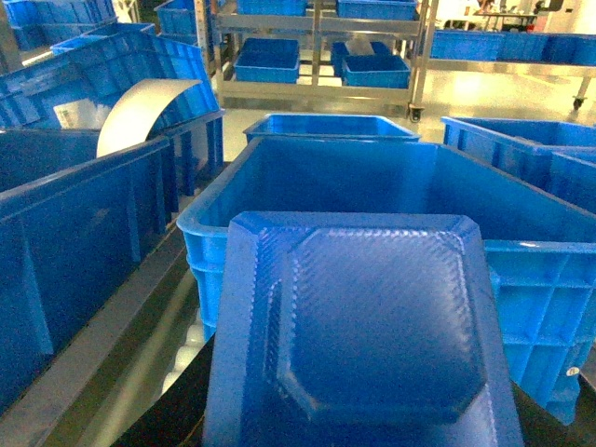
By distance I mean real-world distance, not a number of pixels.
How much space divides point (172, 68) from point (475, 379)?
81.8cm

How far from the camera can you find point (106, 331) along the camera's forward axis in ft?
1.219

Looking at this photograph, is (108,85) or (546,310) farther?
(108,85)

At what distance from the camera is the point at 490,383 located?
0.200ft

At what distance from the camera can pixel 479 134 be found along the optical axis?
81.0cm

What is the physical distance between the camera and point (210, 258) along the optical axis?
25.2 centimetres

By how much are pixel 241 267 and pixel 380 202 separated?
0.617 m

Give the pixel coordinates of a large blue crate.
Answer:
(317, 186)

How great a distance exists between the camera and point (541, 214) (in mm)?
359

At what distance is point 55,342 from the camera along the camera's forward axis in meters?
0.356

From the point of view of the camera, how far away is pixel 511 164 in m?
0.692

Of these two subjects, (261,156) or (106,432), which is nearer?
(106,432)

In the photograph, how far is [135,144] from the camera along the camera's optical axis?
51.4cm

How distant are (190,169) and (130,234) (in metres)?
0.283

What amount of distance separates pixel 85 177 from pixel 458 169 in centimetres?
47.5

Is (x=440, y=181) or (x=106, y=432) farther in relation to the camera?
(x=440, y=181)

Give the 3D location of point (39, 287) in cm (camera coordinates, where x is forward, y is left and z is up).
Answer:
(32.7, 23.3, -4.8)

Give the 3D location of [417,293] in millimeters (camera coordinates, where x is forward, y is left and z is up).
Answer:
(65, -19, -10)
